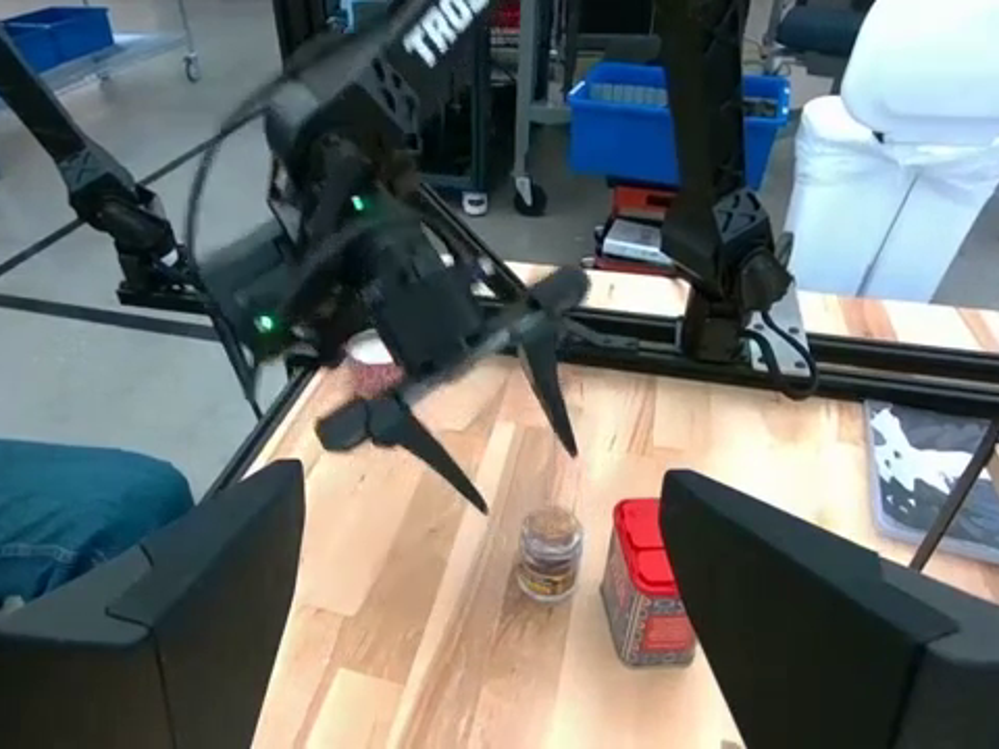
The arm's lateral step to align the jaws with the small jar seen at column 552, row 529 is 0.068 m to the right.
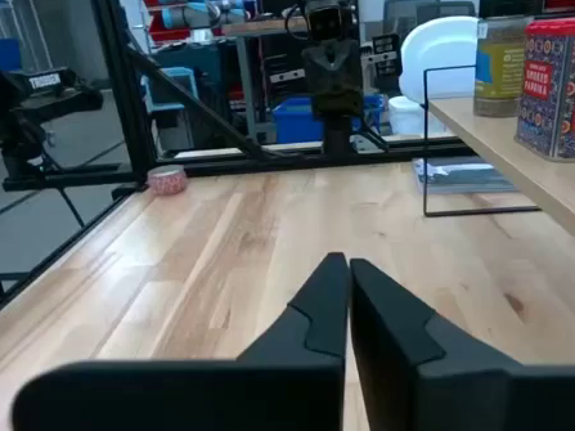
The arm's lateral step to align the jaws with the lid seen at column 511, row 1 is 0.156 m to the right.
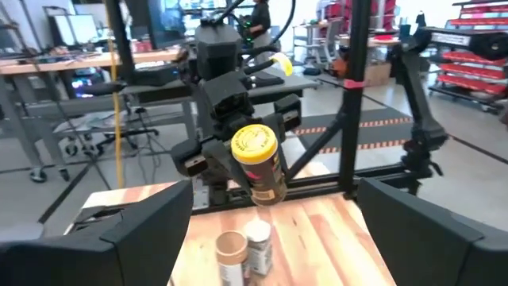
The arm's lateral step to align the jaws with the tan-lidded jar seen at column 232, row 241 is 0.054 m to the left.
